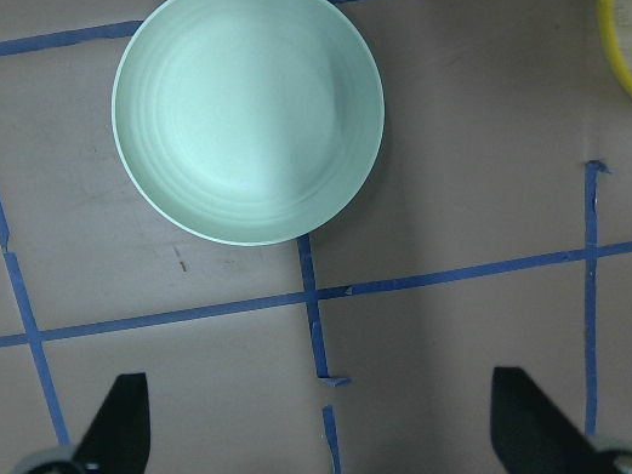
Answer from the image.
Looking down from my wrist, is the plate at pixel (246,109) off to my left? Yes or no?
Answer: yes
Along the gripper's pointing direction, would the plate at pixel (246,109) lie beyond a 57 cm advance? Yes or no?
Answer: no
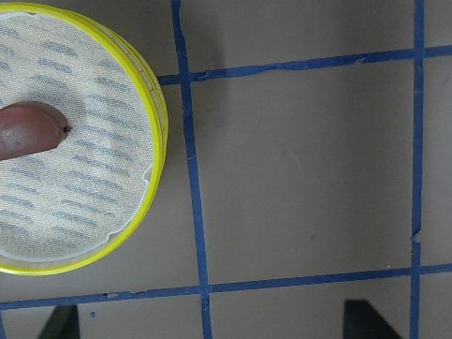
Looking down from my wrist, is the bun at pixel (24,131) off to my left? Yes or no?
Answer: yes
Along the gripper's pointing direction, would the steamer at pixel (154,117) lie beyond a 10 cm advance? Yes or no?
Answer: yes
